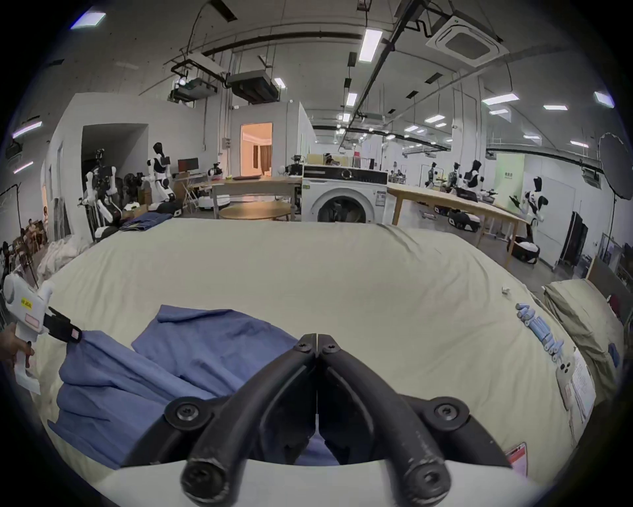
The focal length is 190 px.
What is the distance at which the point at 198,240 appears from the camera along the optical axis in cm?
62.1

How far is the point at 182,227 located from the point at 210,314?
69.4 cm

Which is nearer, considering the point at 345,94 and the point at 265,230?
the point at 265,230

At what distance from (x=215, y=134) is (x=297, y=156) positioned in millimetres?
4142

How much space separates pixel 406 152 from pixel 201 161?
7589 mm

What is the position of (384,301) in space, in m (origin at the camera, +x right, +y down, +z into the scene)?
(0.142, 0.101, 0.369)

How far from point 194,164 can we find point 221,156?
977 millimetres

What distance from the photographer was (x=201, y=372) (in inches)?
7.69

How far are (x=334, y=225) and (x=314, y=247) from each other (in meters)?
0.281

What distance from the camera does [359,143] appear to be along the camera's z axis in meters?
6.762

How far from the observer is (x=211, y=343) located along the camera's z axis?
24.1 cm

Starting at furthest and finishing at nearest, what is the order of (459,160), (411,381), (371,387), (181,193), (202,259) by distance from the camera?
(459,160) → (181,193) → (202,259) → (411,381) → (371,387)

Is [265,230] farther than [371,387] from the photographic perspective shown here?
Yes

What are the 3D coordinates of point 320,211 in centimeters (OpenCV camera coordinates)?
(3.0, -29.4, 130.0)

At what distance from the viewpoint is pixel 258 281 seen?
42.0 cm

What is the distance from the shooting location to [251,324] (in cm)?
28.3

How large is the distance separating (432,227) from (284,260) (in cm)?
368.7

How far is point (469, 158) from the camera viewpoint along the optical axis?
4070 mm

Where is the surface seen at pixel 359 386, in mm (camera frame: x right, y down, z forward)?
(20, 61, 71)

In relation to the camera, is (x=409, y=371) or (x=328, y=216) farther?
(x=328, y=216)

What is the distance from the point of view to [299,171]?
246.7 centimetres

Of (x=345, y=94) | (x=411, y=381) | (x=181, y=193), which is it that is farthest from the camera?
(x=345, y=94)

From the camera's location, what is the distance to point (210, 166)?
16.094ft
